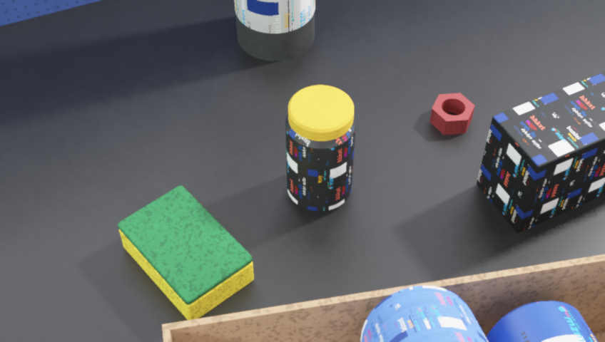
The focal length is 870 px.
Question: How far back from the lens is the sponge seen at (186, 252) in inches? Leave out the unit.
Answer: 29.5

Question: Would you say the jar seen at (319, 147) is behind the nut seen at (451, 106), depth-wise, from the camera's view? Answer yes or no.
Answer: No.

Question: 20 inches — is the spot at (553, 283) closer than that to the camera? Answer yes or no.
Answer: No.

Question: camera to the spot at (571, 169) distance pls
(in inches) Leave out the unit.
Answer: 30.2

Question: What is the true 3D distance from the nut seen at (451, 106) to the jar seen at (319, 147) in inches? Leave out the unit.
Answer: 8.4

